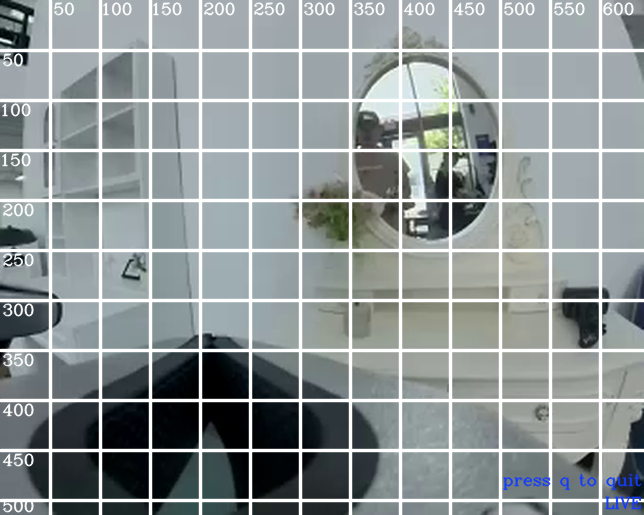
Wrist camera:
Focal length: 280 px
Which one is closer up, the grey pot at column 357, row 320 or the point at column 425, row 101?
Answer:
The grey pot at column 357, row 320.
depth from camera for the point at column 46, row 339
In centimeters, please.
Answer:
About 74.5 cm.
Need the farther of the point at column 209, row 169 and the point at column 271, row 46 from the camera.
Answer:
The point at column 209, row 169.
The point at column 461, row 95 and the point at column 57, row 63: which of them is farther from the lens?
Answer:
The point at column 57, row 63.
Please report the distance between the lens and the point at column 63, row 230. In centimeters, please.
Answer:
About 111.5 cm.
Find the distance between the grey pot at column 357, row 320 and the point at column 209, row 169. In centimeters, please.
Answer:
About 84.7 cm.
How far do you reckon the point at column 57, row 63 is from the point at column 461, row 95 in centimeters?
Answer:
About 268.4 cm.
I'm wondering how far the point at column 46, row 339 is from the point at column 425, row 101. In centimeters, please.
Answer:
About 158.9 cm.
